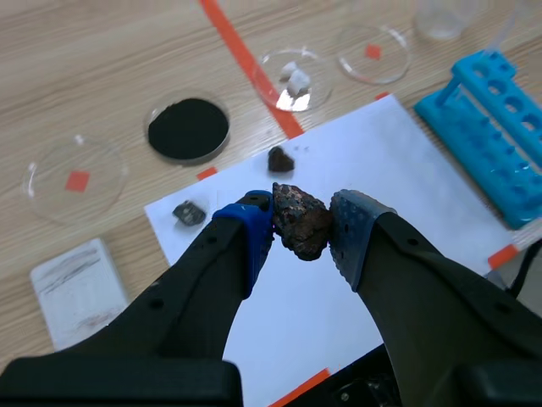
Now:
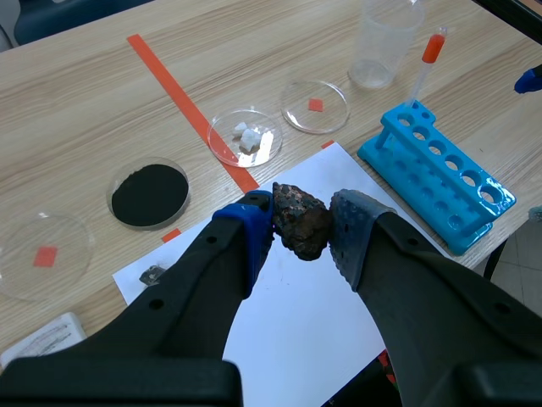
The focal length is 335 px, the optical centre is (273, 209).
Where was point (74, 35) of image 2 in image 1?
out of view
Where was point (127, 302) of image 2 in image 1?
[158, 237]
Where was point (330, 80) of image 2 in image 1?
[392, 25]
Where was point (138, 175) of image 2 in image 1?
[176, 108]
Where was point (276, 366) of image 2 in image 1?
[306, 319]
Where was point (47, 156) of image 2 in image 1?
[85, 78]
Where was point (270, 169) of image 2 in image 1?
[317, 115]
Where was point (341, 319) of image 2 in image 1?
hidden
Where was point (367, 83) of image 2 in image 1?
[433, 33]
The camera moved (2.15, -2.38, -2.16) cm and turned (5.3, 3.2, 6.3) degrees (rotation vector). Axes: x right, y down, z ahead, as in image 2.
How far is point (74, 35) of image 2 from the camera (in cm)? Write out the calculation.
Same point in image 1: out of view, so can't triangulate
Estimated depth ≈ 48.8 cm
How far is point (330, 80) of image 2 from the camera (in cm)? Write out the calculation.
Same point in image 1: (392, 25)
Lens distortion: small
Corrected for the turn = (392, 25) rotated by (-5.3, -3.2, -6.3) degrees = (349, 56)
Disparity in y = 56 - 80 = -24 px
Pixels from centre = 56 - 209 = -153 px
Depth = (focal length · move down - pixels from centre · move ahead) / disparity = (335 · (-2.38) - (-153) · (-2.16)) / (-24) = (-797.3 - 330.48) / (-24) = -1127.78 / (-24) = 47.0 cm
